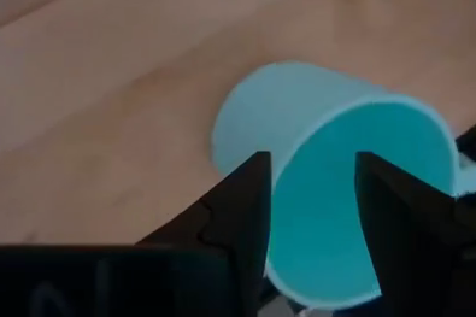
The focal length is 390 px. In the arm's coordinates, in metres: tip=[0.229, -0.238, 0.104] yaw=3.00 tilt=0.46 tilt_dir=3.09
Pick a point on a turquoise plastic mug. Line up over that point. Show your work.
Turquoise plastic mug: at (304, 112)
Spot straight below the gripper: (258, 127)
Offset right in the image ≈ 0.012 m
Offset up in the image ≈ 0.008 m
Image right, in the arm's axes = (cos(yaw), sin(yaw)) = (cos(3.00), sin(3.00)) = (-0.990, 0.141)
Image up, in the arm's axes = (-sin(yaw), cos(yaw)) = (-0.141, -0.990)
Move = offset right × image right + offset up × image up = 0.012 × (-0.990, 0.141) + 0.008 × (-0.141, -0.990) = (-0.013, -0.006) m
Goal = tip + move = (0.229, -0.238) + (-0.013, -0.006) = (0.216, -0.244) m
Length of the move = √((-0.013)² + (-0.006)²) = 0.014 m
Lined up already (within 0.02 m)? 0.014 < 0.02, so yes
